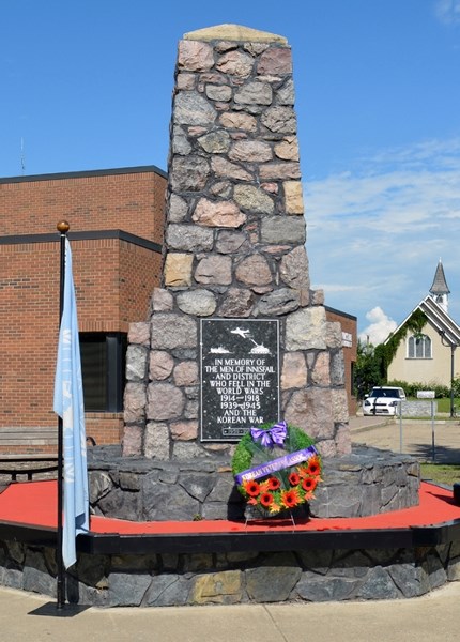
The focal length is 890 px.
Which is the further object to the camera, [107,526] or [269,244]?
[269,244]

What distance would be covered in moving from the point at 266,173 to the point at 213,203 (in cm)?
72

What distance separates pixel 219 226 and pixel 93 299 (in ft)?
28.9

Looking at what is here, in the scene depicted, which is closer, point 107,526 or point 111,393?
point 107,526

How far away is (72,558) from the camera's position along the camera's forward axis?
23.7ft

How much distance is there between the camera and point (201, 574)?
7797 mm

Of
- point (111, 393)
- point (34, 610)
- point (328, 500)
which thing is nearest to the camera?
point (34, 610)

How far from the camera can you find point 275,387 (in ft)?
32.3

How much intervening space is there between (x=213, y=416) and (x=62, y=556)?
283cm

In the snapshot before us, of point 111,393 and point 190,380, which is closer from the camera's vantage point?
point 190,380

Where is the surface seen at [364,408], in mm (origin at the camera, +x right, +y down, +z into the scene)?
(6719, 4364, 44594)

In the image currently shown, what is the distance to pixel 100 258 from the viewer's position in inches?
727

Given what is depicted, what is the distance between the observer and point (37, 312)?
60.9 ft

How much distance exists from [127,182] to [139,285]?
23.1 feet

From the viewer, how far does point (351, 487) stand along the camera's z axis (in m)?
8.96

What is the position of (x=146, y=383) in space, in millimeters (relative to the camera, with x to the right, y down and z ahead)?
(-937, 698, 9938)

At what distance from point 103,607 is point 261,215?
4.64m

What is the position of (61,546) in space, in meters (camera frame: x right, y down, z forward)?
(-1.41, 1.88, 7.46)

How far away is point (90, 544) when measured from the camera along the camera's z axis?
7539mm

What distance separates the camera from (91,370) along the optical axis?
60.6ft

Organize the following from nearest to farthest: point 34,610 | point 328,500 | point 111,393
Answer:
1. point 34,610
2. point 328,500
3. point 111,393

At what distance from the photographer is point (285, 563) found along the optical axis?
25.9 ft

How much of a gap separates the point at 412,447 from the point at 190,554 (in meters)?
17.5
